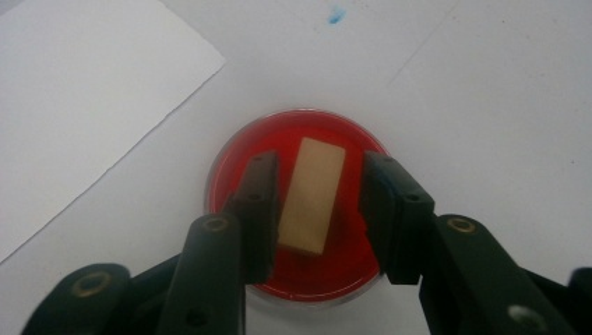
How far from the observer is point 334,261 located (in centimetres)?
11.2

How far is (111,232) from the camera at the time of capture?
0.12 m

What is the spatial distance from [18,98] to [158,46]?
0.220 ft

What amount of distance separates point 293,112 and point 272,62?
4.0 cm

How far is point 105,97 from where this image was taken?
0.14 meters

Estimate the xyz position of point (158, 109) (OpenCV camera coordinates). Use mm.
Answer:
(-64, -27, 142)

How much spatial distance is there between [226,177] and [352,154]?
2.07 inches

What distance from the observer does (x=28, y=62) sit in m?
0.15

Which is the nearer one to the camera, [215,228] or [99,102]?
[215,228]

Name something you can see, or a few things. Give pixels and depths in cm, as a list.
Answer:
- tan rectangular block [312,194]: 9.6 cm

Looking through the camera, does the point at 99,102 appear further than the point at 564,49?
No

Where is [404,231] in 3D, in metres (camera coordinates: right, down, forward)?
(0.026, 0.015, 0.073)

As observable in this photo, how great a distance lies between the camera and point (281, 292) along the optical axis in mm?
107

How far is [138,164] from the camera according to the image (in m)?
0.13

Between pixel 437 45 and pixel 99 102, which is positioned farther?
pixel 437 45

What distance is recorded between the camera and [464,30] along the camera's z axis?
6.65 inches

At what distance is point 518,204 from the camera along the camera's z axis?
13.8 cm
